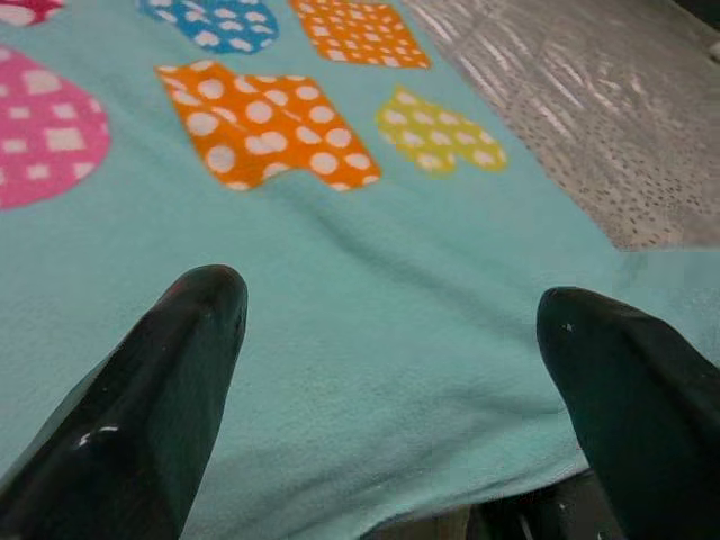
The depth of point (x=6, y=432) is 162 millimeters.
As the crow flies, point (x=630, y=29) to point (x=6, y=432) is 1196 millimeters.
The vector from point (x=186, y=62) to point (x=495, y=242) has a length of 267 millimeters.
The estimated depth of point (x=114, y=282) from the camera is 212 millimeters.
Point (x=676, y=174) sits 545 millimeters from the camera.
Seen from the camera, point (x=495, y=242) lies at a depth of 328 millimeters.
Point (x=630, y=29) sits 966 millimeters from the camera.
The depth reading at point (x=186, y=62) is 344 millimeters.
